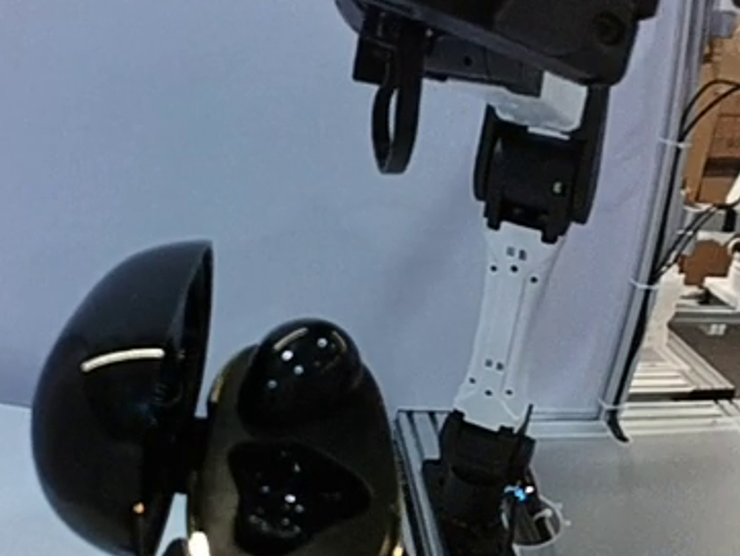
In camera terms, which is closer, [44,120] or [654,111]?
[44,120]

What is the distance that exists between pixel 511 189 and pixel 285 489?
0.490m

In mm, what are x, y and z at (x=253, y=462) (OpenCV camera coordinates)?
(-11, 18, 66)

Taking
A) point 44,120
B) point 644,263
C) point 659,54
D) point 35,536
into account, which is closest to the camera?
point 35,536

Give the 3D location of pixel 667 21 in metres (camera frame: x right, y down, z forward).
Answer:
(0.365, -0.295, 0.749)

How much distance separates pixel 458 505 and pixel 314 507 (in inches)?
25.79

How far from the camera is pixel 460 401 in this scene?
62.5cm

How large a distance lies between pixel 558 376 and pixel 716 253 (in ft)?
2.540

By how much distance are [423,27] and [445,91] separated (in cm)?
58.3

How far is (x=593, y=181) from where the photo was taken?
0.509 m

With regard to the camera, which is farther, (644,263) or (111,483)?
(644,263)

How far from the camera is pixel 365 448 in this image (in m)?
0.071

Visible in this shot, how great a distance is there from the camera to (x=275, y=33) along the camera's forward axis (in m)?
0.713

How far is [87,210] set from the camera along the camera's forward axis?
0.758 m

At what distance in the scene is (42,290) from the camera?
78.7 centimetres

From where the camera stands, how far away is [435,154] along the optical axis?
2.566 feet

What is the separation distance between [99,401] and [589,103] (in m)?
0.481

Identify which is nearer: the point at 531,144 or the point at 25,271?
the point at 531,144

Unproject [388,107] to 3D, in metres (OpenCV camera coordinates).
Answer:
(0.007, -0.057, 0.228)

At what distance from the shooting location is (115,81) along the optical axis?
70.9 cm

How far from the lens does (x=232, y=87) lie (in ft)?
2.389

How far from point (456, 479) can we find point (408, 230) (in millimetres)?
293

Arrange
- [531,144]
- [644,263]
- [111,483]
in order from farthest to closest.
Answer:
[644,263] > [531,144] > [111,483]
